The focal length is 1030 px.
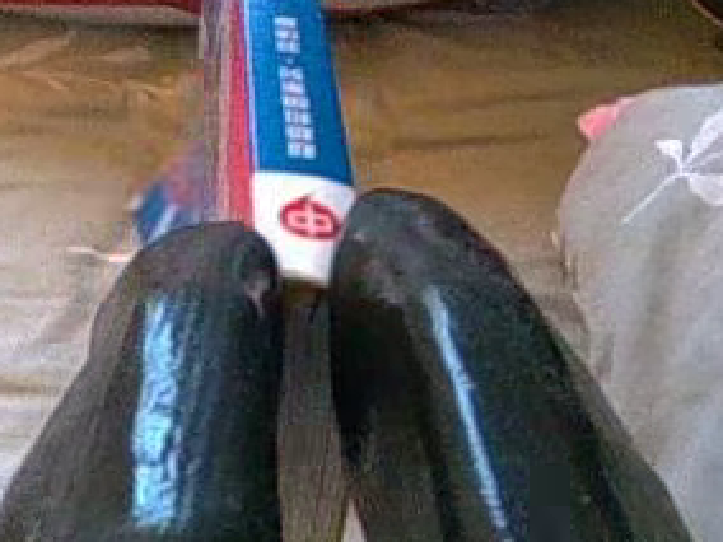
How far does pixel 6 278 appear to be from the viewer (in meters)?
0.553

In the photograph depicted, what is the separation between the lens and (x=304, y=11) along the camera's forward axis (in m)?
0.126

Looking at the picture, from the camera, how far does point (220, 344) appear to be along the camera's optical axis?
6.8 cm

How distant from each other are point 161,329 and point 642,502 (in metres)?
0.033

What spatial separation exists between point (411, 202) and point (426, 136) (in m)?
0.559

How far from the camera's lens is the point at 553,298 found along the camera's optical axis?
0.551 m

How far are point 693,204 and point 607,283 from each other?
0.054 m

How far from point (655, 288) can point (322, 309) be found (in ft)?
1.279

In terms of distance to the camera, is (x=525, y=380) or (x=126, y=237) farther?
(x=126, y=237)

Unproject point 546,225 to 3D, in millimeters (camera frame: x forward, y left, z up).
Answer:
(588, -102, 26)

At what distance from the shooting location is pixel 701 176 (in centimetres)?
47.8

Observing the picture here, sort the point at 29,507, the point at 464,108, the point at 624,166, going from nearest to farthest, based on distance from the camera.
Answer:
1. the point at 29,507
2. the point at 624,166
3. the point at 464,108

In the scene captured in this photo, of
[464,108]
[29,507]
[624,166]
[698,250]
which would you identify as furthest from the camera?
[464,108]

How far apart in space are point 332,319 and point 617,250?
42.3 cm

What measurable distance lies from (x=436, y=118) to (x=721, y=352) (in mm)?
283

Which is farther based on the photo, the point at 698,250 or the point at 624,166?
the point at 624,166

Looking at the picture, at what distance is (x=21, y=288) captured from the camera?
0.547 m

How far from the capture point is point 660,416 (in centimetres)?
42.9

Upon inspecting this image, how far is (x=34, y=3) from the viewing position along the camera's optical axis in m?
0.679

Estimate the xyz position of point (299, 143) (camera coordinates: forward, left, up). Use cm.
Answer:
(10.6, 0.7, 1.3)

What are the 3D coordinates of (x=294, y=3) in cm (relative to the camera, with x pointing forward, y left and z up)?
(12.8, 0.9, 3.4)

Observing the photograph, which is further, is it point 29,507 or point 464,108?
point 464,108

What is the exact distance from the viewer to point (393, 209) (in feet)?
0.291
